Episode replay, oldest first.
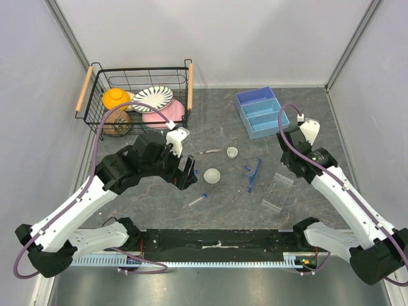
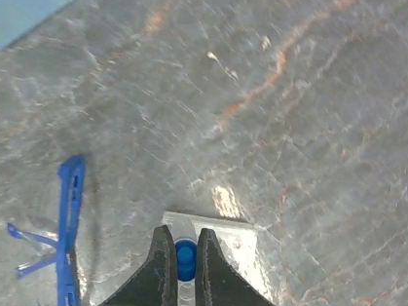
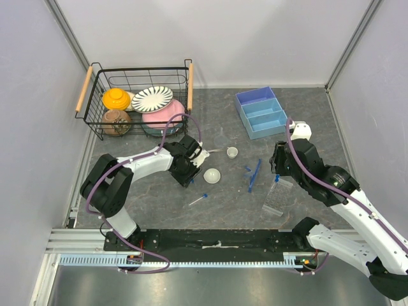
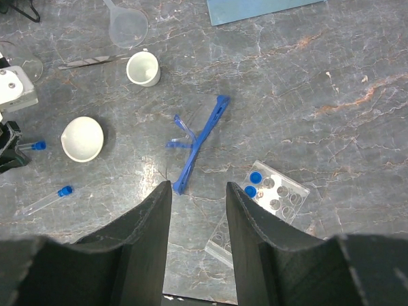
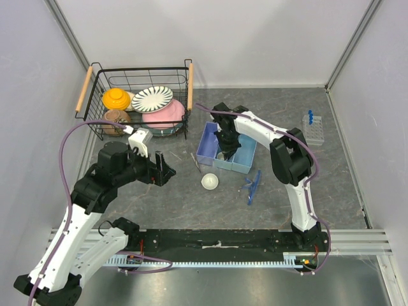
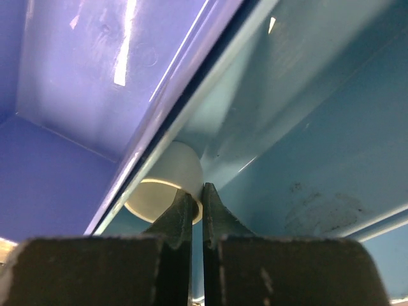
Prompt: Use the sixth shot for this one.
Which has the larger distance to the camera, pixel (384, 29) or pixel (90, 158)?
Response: Pixel (90, 158) is further.

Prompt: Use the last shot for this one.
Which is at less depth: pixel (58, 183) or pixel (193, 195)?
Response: Pretty sure it's pixel (193, 195).

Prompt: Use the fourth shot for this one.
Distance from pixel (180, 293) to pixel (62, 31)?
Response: Approximately 17.3 inches.

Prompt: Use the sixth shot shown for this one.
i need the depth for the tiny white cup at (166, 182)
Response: The camera is 4.6 inches from the tiny white cup at (166, 182).

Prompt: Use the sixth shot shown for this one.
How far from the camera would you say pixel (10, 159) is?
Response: I'd estimate 5.2 inches.

